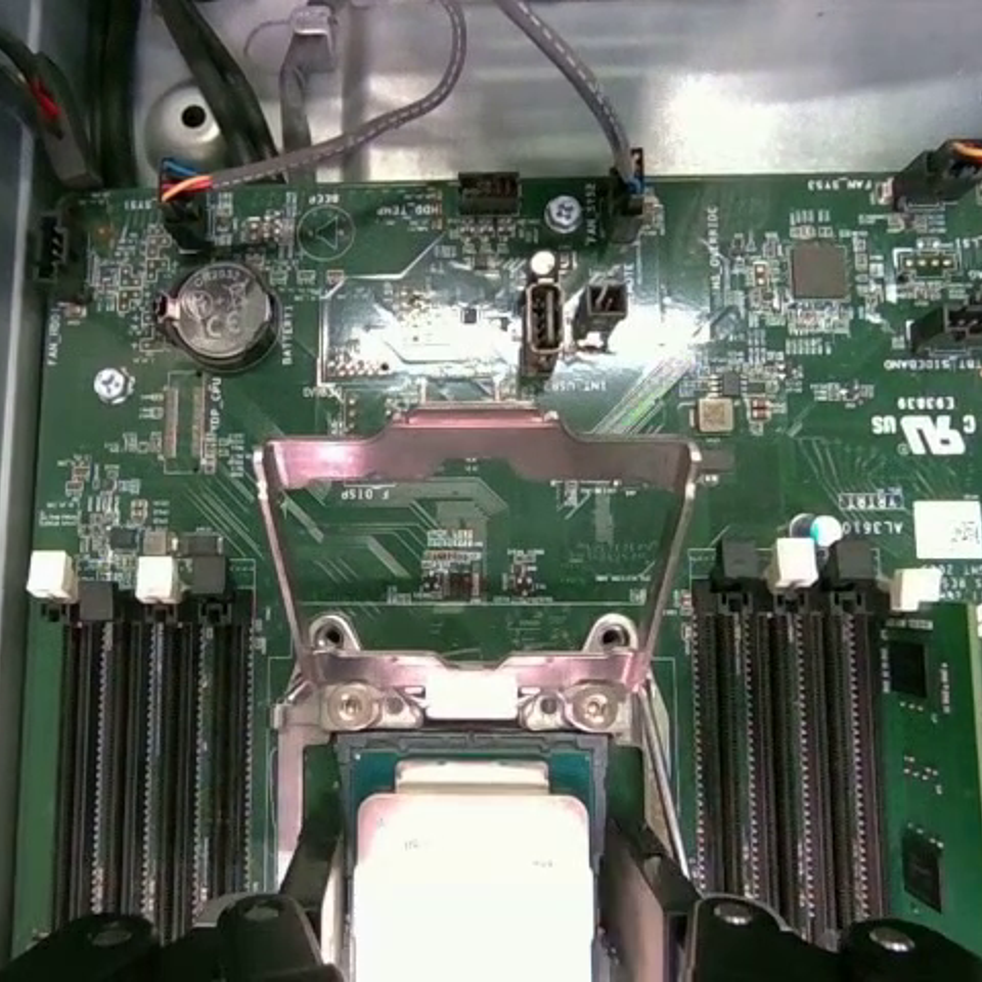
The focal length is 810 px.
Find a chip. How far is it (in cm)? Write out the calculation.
Location: (819, 264)
Opposite edges: (819, 242), (819, 299)
Span in pixels = 299 - 242 = 57 px
Actual span ≈ 1.2 cm
Distance from the camera = focal length * actual span / span in pixels = 810 * 1.2 / 57 = 17.1 cm
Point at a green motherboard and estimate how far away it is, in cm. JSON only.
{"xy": [760, 328], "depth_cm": 16.5}
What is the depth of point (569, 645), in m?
0.159
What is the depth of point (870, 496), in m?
0.160
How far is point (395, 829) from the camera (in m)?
0.144
